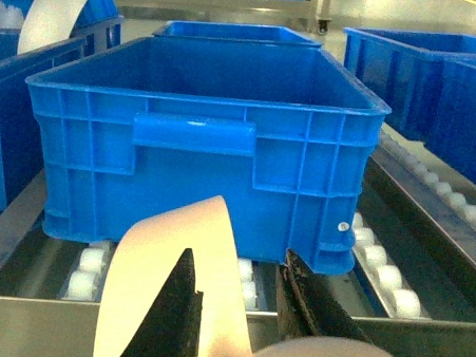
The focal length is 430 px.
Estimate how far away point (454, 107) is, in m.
0.696
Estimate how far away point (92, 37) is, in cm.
78.4
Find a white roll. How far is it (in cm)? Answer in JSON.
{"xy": [405, 302], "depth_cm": 37.9}
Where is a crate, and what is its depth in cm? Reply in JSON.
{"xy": [168, 123], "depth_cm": 34.6}
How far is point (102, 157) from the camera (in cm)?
38.3
